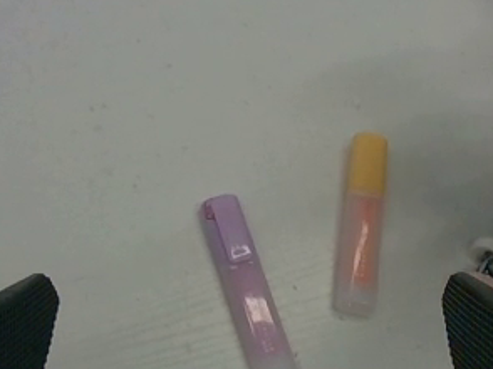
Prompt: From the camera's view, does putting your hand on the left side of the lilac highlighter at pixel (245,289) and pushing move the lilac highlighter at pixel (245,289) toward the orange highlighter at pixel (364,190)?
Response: yes

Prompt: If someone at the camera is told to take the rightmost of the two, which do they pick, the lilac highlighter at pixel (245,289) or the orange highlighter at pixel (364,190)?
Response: the orange highlighter

